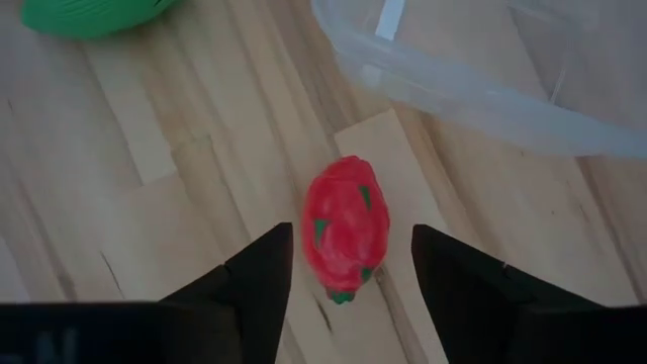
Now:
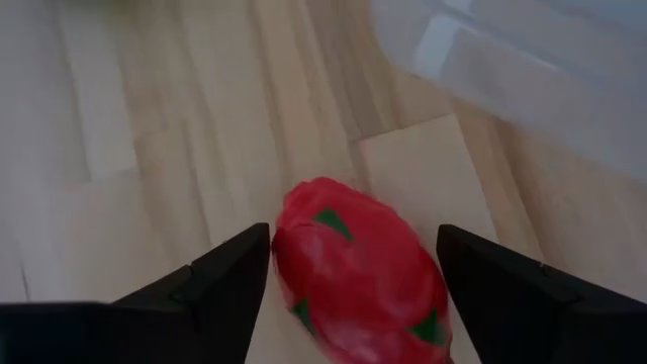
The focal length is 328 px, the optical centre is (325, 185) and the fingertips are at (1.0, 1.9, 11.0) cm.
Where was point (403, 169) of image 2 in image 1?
[364, 150]
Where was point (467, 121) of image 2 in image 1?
[401, 113]
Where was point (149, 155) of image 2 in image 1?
[184, 160]
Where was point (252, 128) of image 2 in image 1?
[258, 134]
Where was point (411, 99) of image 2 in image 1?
[363, 101]
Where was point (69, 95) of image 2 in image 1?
[110, 120]
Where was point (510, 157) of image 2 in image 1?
[431, 135]
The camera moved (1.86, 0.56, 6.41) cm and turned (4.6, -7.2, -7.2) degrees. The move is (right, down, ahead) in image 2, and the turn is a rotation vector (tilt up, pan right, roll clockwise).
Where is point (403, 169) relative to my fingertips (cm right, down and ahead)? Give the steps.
In image 1: (364, 150)
Lens distortion: small
Without the rotation = (364, 150) rotated by (-4.6, 7.2, 7.2) degrees = (409, 184)
Shift in y = 184 - 169 = 15 px
Pixels from centre = 184 - 185 = -1 px
Depth = (focal length × move down - pixels from centre × move ahead) / shift = (328 × 0.56 - (-1) × 6.41) / 15 = (183.68 - (-6.41)) / 15 = 190.09 / 15 = 12.7 cm
Right of the camera = (x - centre x) × depth / focal length = (403 - 325) × 12.7 / 328 = 3.0 cm
Down from the camera = (y - centre y) × depth / focal length = (169 - 185) × 12.7 / 328 = -0.6 cm
Offset = (right, down, depth) - fingertips = (3.0, -0.6, 12.7) - (1.0, 1.9, 11.0) = (2.0, -2.5, 1.7) cm
Between the fingers? no
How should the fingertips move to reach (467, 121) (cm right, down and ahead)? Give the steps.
In image 1: (401, 113)
Lens distortion: small
Without the rotation = (401, 113) rotated by (-4.6, 7.2, 7.2) degrees = (452, 151)
Shift in y = 151 - 121 = 30 px
Pixels from centre = 151 - 185 = -34 px
Depth = (focal length × move down - pixels from centre × move ahead) / shift = (328 × 0.56 - (-34) × 6.41) / 30 = (183.68 - (-217.94)) / 30 = 401.62 / 30 = 13.4 cm
Right of the camera = (x - centre x) × depth / focal length = (467 - 325) × 13.4 / 328 = 5.8 cm
Down from the camera = (y - centre y) × depth / focal length = (121 - 185) × 13.4 / 328 = -2.6 cm
Offset = (right, down, depth) - fingertips = (5.8, -2.6, 13.4) - (1.0, 1.9, 11.0) = (4.8, -4.5, 2.4) cm
Between the fingers? no
